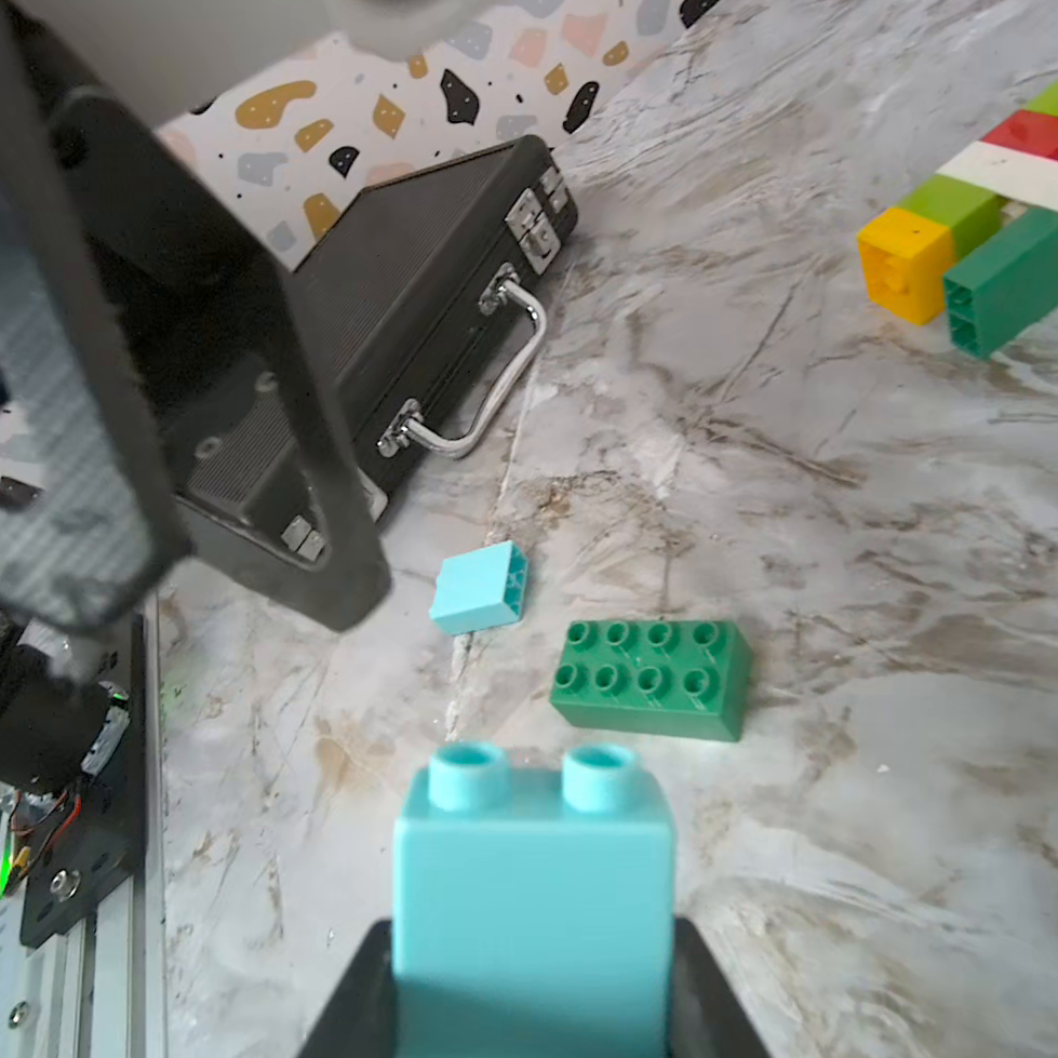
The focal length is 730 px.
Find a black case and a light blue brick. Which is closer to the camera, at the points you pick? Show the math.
Black case: pixel (400, 338), depth ≈ 39.3 cm
Light blue brick: pixel (537, 856), depth ≈ 7.9 cm
Depths: 7.9 < 39.3
Answer: light blue brick
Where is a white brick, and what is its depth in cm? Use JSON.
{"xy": [1056, 185], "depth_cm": 25.8}
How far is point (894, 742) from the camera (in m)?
0.211
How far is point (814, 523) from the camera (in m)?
0.268
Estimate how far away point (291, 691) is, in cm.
36.9
